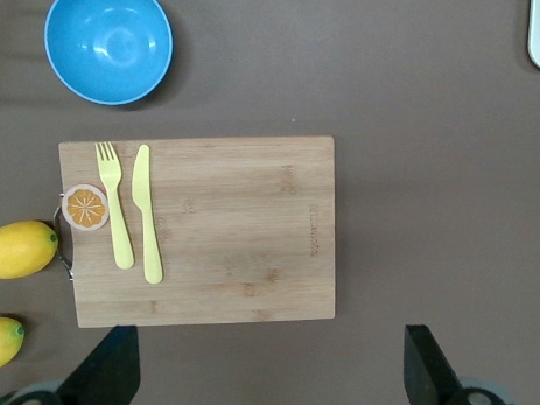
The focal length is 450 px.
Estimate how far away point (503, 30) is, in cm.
55.5
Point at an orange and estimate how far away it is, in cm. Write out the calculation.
Pixel: (83, 203)
Edges: (85, 184), (85, 230)
Size in pixels = 230 - 184 = 46 px
Actual size ≈ 5.6 cm
Distance = focal length · actual size / size in pixels = 450 · 5.6 / 46 = 54.8 cm
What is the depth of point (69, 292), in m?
0.578
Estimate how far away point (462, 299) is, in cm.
60.4
